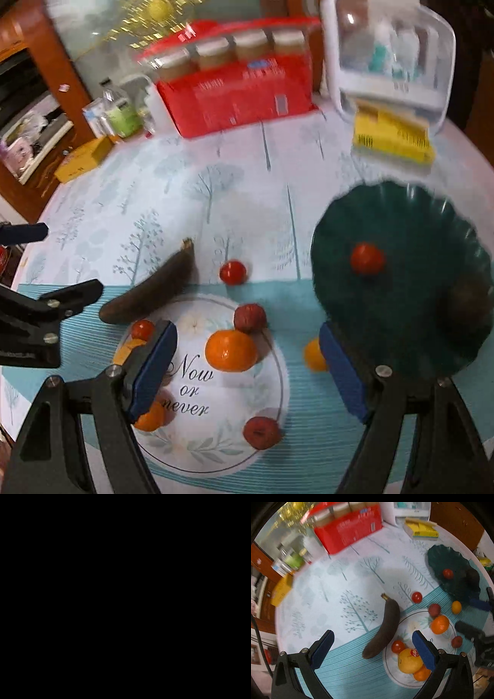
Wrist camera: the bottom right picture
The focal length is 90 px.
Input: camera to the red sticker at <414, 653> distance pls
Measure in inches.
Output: 5.5 in.
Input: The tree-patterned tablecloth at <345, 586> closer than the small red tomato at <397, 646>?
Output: No.
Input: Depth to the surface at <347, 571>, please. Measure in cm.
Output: 27.5 cm.
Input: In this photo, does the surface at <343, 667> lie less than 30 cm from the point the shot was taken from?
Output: Yes.
